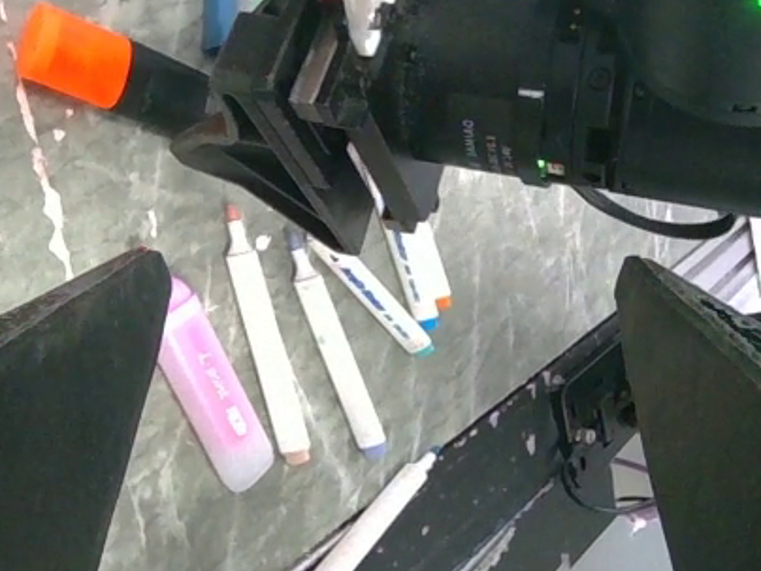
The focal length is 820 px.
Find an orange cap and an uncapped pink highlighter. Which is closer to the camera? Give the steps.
Orange cap: at (74, 55), depth: about 26.9 cm
Uncapped pink highlighter: at (213, 387), depth: about 30.2 cm
Comparison: 26.9 < 30.2
Closer: orange cap
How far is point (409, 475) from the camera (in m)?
0.39
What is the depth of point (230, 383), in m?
0.31
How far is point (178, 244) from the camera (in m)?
0.31
